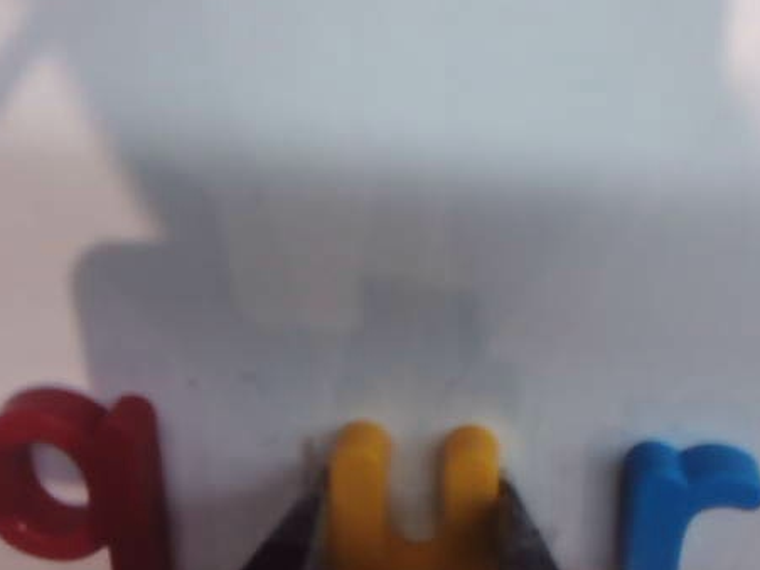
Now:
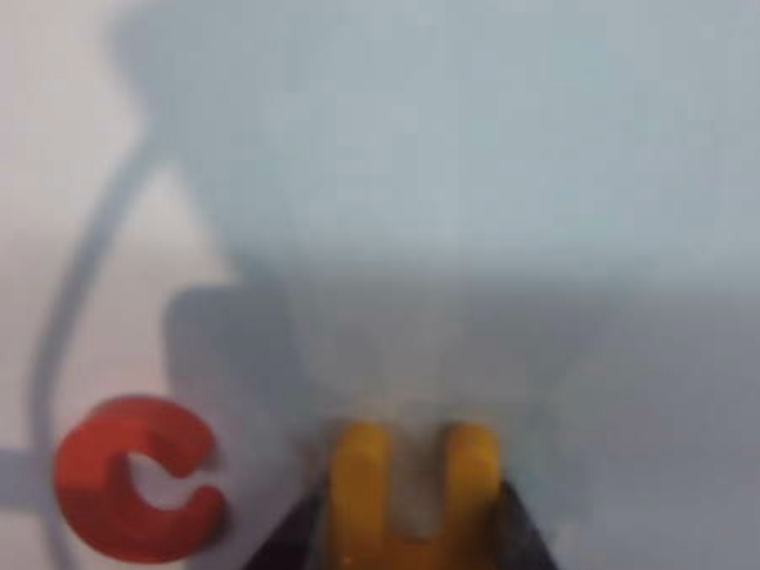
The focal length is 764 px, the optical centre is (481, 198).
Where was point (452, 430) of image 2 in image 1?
moved
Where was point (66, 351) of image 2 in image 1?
out of view
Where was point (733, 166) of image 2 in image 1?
out of view
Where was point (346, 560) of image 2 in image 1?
moved
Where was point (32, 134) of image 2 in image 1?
out of view
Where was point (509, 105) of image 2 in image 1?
out of view
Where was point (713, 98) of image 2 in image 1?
out of view
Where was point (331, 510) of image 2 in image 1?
on the gripper
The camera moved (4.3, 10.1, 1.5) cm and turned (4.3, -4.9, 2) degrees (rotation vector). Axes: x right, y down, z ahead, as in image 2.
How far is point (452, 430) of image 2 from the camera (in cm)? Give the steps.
Match in image 1: it moved, so can't triangulate
Depth by eye: about 10.2 cm
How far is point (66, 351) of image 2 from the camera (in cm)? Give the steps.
Match in image 1: out of view, so can't triangulate
Depth by eye: about 10.8 cm
